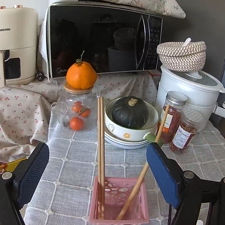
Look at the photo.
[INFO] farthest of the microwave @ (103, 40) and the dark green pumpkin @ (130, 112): the microwave
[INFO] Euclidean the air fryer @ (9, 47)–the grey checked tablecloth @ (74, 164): 42.1 centimetres
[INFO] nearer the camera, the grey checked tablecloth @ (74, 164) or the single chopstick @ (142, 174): the single chopstick
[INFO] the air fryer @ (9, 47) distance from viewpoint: 37.5 centimetres
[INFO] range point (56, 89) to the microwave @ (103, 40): 24.5 centimetres
